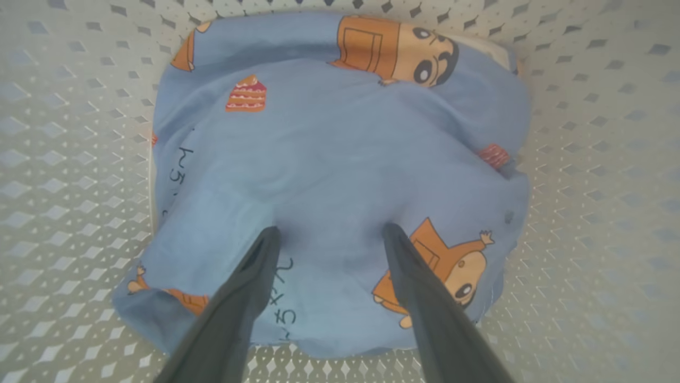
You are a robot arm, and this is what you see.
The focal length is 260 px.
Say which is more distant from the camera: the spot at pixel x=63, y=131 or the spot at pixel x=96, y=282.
spot at pixel x=96, y=282
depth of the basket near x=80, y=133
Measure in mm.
116
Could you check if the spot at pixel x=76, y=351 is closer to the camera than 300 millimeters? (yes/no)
Yes.
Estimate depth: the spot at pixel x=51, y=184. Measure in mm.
110
